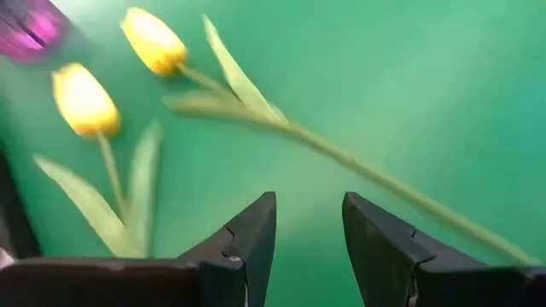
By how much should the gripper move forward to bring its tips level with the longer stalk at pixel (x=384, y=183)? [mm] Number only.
74
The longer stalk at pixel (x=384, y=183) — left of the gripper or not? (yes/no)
no
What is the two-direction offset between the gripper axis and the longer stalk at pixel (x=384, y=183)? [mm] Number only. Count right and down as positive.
[64, 26]
